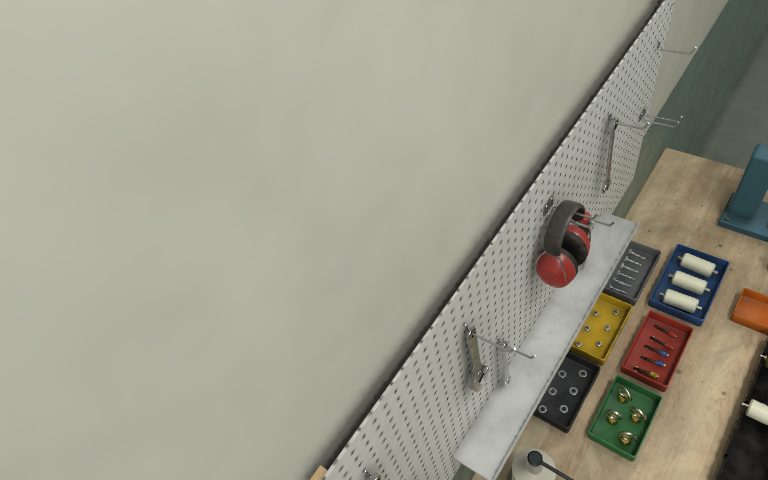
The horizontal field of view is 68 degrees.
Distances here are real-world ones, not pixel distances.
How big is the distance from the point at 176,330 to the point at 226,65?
21.0 cm

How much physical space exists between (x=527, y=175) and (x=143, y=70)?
0.777 meters

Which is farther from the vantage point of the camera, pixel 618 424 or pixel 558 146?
pixel 618 424

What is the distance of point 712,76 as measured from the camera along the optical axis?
8.458 feet

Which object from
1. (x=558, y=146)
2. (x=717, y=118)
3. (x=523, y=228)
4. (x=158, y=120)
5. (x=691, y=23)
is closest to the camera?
(x=158, y=120)

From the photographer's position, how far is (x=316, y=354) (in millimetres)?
651

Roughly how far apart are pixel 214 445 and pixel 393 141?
35.6 centimetres

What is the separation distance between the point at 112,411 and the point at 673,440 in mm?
1546

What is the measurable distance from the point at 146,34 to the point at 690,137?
294.3cm

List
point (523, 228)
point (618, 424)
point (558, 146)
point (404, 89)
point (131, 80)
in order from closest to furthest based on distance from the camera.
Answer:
point (131, 80) < point (404, 89) < point (523, 228) < point (558, 146) < point (618, 424)

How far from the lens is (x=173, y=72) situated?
36.8cm

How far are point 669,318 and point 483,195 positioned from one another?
1.144 m

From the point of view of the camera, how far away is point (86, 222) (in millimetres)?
358

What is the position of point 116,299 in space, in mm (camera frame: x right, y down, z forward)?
(-186, 41, 399)

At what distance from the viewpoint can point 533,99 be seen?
90.2cm

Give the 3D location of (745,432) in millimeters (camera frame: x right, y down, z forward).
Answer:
(963, 513, 1527)

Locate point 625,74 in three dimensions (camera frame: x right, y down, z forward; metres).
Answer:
(0.505, -0.346, 1.198)

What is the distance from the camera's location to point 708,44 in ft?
6.982

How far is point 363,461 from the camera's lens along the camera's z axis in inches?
32.07

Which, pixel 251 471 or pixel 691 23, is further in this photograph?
pixel 691 23

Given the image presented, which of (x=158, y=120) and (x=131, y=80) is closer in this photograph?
(x=131, y=80)

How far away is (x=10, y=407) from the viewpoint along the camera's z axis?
0.363 metres

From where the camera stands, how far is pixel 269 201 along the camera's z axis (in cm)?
48.9
